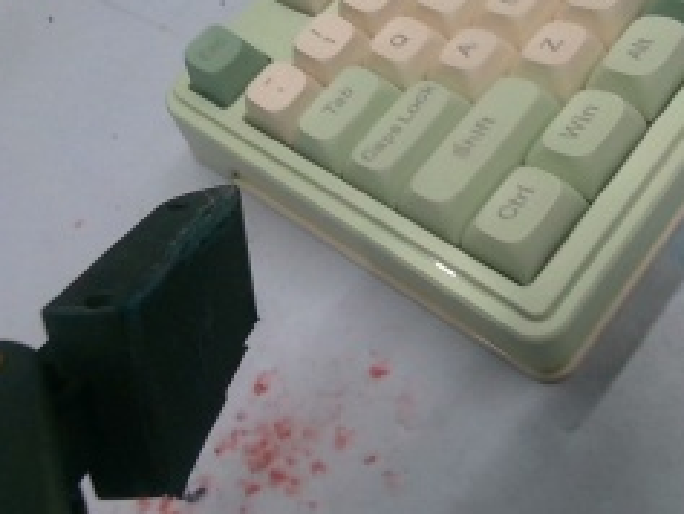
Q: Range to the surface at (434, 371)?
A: approx. 14.6 cm
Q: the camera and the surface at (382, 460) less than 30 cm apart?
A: yes
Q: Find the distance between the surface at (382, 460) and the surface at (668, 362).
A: approx. 6.6 cm
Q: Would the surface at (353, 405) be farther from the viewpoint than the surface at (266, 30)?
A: no
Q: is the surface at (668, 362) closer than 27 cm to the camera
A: yes
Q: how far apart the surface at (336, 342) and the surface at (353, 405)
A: approx. 1.8 cm
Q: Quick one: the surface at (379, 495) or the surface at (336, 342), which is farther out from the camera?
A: the surface at (336, 342)
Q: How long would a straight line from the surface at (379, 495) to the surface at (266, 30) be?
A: approx. 13.5 cm
